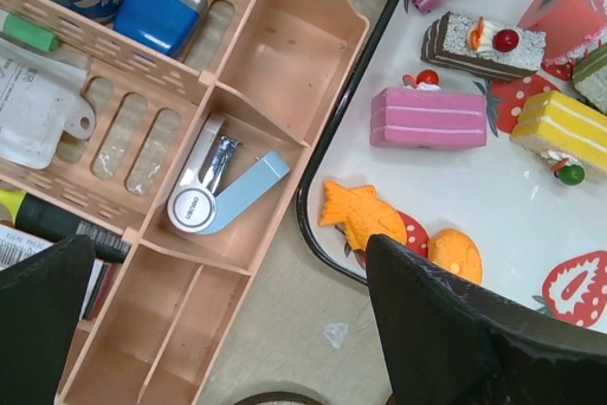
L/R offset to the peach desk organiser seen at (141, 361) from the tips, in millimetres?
59 millimetres to the left
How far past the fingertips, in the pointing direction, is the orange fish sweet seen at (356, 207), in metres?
0.092 metres
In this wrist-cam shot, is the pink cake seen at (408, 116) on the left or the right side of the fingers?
Right
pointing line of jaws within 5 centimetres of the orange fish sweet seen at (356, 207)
No
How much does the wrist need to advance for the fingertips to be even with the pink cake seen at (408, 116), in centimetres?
12.9 centimetres
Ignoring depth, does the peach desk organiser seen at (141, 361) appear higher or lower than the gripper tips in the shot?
Lower
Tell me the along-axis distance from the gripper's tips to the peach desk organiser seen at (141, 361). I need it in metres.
0.018 metres
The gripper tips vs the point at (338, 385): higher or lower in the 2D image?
Higher
